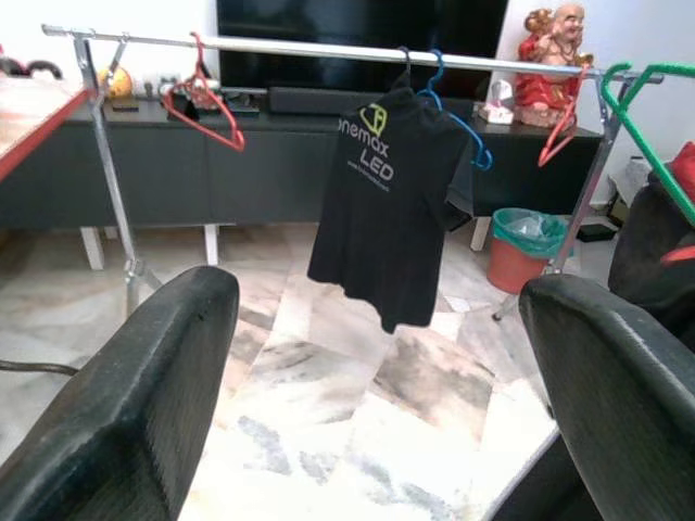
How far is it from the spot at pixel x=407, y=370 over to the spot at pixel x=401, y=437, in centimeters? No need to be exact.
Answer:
22 cm
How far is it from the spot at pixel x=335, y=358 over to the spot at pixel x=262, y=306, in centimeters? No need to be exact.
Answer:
32 cm
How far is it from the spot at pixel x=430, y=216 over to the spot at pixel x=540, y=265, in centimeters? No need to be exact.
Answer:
81 cm
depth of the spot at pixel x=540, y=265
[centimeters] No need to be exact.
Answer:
151 cm
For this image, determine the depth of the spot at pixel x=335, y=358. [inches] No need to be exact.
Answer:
48 in
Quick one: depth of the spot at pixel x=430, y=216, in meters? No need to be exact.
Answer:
0.88 m
